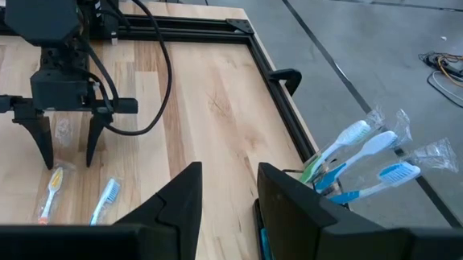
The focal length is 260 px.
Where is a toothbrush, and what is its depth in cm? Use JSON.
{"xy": [383, 140], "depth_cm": 24.4}
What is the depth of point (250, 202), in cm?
38.5
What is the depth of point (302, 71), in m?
2.085
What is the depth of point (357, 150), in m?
0.270
